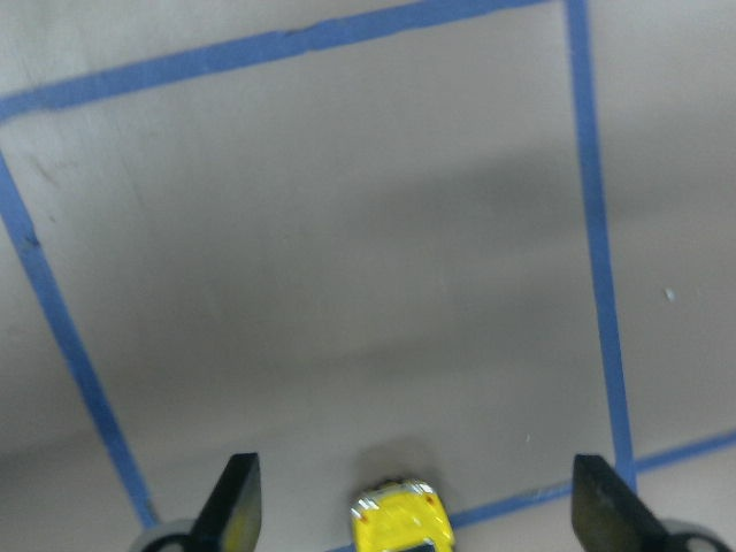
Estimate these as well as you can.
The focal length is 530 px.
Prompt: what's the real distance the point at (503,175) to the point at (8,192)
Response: around 21.4 cm

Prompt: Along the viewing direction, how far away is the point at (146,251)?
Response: around 23.6 cm

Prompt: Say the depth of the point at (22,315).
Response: around 23.7 cm

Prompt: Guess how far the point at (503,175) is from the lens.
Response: around 24.4 cm

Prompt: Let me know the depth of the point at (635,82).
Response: around 24.0 cm

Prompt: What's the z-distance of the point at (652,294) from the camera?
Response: around 26.9 cm

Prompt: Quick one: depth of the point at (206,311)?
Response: around 24.6 cm

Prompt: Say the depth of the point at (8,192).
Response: around 22.2 cm

